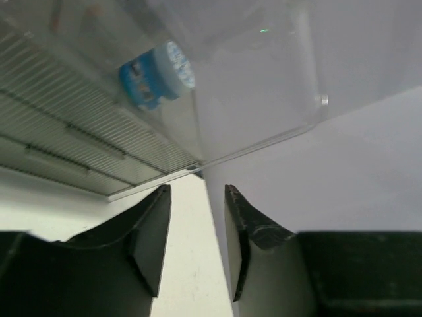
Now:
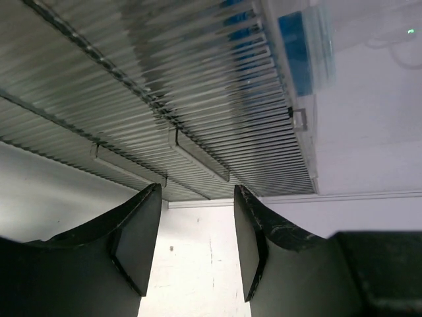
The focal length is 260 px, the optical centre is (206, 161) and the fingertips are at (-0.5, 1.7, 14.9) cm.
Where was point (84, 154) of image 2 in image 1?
[17, 154]
